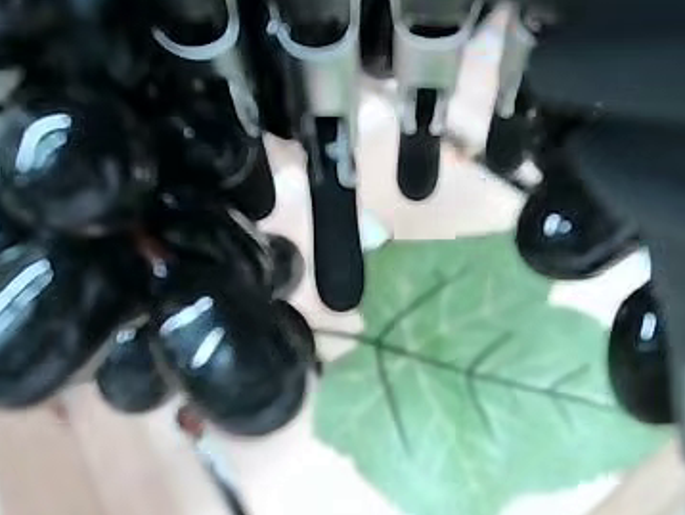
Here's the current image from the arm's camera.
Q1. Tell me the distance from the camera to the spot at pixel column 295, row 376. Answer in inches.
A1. 4.1

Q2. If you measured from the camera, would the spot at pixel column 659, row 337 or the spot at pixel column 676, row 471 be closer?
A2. spot at pixel column 659, row 337

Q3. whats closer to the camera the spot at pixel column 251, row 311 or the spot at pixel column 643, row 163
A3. spot at pixel column 643, row 163

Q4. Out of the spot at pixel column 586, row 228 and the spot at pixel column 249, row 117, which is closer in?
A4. spot at pixel column 586, row 228

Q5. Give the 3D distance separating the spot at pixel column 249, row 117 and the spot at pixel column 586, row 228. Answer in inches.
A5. 2.7

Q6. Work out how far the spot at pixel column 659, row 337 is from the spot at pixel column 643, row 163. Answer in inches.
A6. 1.8

